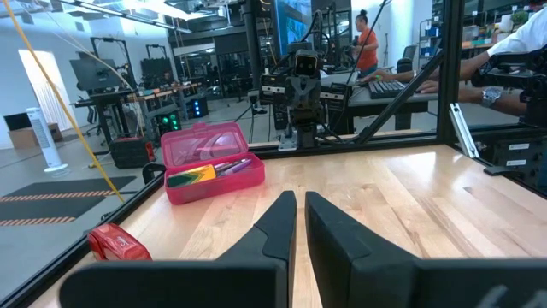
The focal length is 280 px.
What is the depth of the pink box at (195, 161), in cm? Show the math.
Actual span ≈ 20.2 cm
Edges: (167, 169), (248, 148)
Span in pixels = sqrt((248 - 167)^2 + (169 - 148)^2) = 84 px
Distance from the camera = focal length * actual span / span in pixels = 280 * 20.2 / 84 = 67.3 cm
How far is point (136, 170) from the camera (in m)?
3.470
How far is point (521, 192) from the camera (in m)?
0.444
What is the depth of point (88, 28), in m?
4.383
